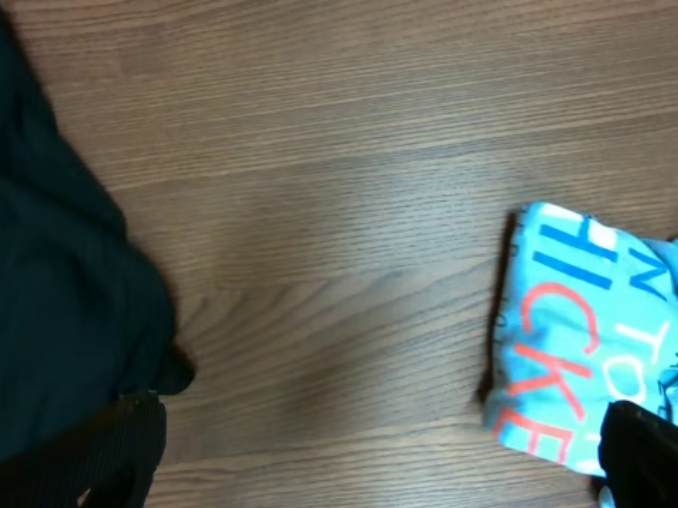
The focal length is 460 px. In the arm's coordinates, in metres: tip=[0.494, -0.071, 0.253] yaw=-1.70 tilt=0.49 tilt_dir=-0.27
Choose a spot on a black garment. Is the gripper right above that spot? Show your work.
Black garment: pixel (52, 312)
Spot straight below the gripper: (358, 309)
Error right in the image ≈ -0.208 m
Error up in the image ≈ -0.001 m
Image right, in the arm's axes = (cos(yaw), sin(yaw)) = (cos(-1.70), sin(-1.70)) = (-0.129, -0.992)
Image up, in the arm's axes = (-sin(yaw), cos(yaw)) = (0.992, -0.129)
Move = error right × image right + error up × image up = -0.208 × (-0.129, -0.992) + (-0.001) × (0.992, -0.129) = (0.026, 0.206) m
New position = tip + move = (0.494, -0.071) + (0.026, 0.206) = (0.520, 0.135) m
Length of the move = √(0.026² + 0.206²) = 0.208 m
Lined up (within 0.02 m)? 0.208 ≥ 0.02, so no
